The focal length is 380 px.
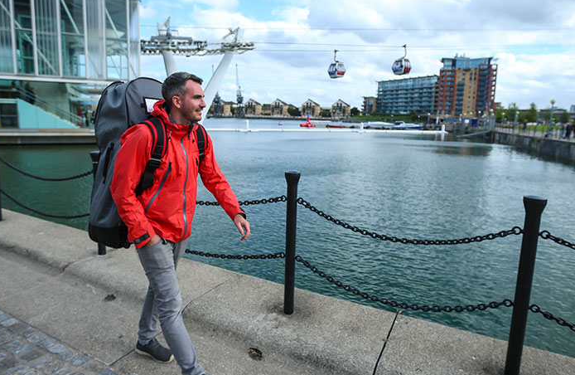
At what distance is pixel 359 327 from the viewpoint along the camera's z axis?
124 inches

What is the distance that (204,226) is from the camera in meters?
9.54

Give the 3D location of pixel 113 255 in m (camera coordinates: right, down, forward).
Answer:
(-2.08, 0.81, 4.59)

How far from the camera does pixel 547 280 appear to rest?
705 cm

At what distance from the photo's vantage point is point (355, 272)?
7052 mm

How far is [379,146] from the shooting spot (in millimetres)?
41960

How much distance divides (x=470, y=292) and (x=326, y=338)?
14.9 ft

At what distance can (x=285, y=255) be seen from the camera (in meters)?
3.41

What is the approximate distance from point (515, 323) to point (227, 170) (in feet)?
58.2

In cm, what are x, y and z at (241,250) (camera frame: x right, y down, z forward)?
(-97, 132, 802)

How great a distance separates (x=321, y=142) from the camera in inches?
1808

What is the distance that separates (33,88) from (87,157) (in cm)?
1561

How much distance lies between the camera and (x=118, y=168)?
2.06 metres

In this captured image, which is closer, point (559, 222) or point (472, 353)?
point (472, 353)

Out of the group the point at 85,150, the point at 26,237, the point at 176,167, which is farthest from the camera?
the point at 85,150

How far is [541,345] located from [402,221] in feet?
17.7

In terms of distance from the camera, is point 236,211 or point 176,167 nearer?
point 176,167

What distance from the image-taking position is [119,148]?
219cm

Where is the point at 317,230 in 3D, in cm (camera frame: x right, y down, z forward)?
(75, 104, 936)

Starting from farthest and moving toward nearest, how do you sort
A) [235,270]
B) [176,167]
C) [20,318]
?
[235,270] > [20,318] > [176,167]

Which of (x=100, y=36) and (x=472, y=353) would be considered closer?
(x=472, y=353)

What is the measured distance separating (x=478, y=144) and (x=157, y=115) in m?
54.5

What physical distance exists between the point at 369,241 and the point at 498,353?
591 cm
